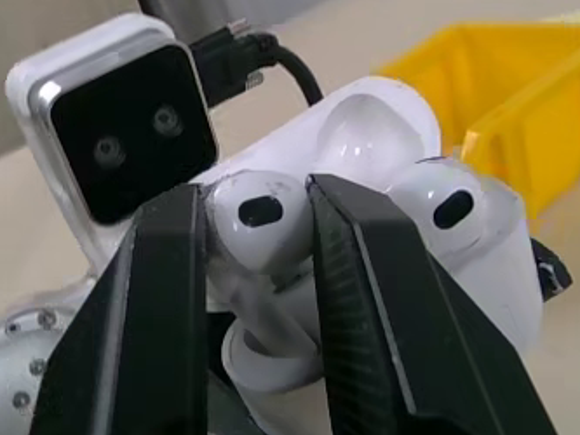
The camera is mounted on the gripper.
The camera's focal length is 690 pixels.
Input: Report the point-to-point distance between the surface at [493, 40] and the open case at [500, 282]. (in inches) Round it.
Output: Around 15in.
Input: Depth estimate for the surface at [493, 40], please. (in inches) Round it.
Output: Around 18in.
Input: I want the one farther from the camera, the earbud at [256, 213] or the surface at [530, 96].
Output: The surface at [530, 96].
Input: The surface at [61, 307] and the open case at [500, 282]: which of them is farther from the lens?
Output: The surface at [61, 307].
